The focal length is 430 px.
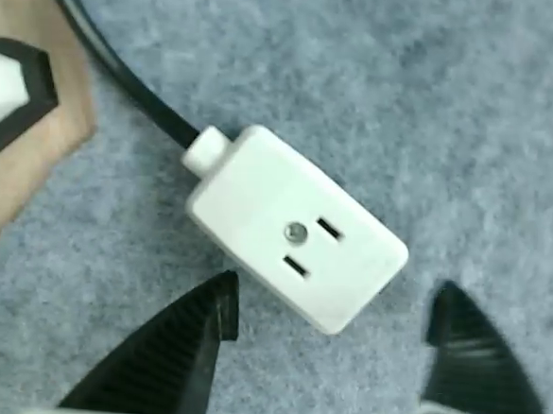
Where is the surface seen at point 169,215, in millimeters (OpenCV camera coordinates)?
(-33, 2, 132)

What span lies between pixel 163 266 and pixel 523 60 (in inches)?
5.05

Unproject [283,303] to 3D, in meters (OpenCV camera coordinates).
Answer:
(0.002, 0.032, 0.143)

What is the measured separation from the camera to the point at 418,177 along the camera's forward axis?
137 mm

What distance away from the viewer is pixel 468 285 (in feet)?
0.485

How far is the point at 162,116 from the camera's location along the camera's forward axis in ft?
0.394

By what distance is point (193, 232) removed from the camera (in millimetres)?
134

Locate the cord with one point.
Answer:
(124, 78)

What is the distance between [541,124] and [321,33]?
0.251 ft

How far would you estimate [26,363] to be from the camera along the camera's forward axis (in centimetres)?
13.8

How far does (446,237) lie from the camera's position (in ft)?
0.470

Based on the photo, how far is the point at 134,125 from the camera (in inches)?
4.90

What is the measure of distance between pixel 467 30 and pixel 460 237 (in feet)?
0.212

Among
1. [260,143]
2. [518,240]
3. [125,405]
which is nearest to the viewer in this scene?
[125,405]

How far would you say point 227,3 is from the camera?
120 mm

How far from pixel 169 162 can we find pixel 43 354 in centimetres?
7.5

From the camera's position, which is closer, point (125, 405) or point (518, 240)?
point (125, 405)

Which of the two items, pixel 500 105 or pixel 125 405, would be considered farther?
pixel 500 105
